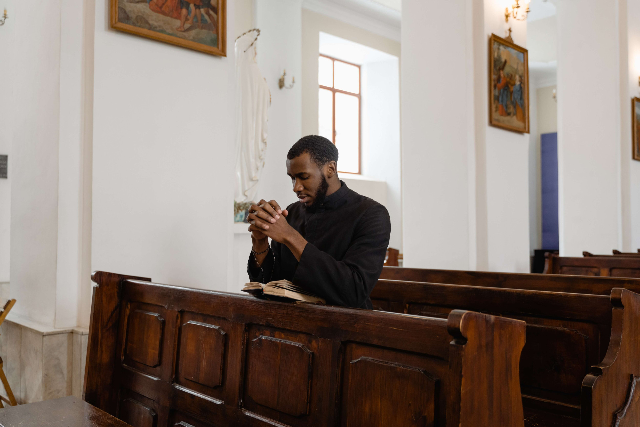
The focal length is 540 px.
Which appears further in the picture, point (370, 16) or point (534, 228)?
point (534, 228)

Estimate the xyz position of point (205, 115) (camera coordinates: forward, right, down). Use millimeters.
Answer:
(3404, -719, -612)

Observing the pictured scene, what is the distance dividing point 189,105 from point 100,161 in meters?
0.66

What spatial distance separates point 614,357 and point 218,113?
2554mm

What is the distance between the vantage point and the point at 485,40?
4.96m

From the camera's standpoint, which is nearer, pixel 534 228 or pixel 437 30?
pixel 437 30

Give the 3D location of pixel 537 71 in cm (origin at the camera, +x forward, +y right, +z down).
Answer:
(1310, 525, -343)

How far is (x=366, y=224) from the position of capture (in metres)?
2.20

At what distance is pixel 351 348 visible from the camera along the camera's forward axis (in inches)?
64.9

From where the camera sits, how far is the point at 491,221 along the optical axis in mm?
4973

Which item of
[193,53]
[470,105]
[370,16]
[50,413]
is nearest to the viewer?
[50,413]

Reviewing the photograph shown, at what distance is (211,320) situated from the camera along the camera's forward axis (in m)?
2.13

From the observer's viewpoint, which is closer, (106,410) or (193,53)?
(106,410)

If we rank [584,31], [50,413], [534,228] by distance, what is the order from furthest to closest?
[534,228]
[584,31]
[50,413]

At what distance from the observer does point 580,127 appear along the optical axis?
7719 mm

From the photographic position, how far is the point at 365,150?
1155 centimetres

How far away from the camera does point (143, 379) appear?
2346mm

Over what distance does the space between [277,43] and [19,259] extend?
6.24 metres

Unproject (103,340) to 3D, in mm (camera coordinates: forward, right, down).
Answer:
(2486, -994, 580)

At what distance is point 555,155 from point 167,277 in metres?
12.4

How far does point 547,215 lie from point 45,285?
12.8 m

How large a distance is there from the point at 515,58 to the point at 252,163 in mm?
3341

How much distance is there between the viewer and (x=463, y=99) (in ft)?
16.1
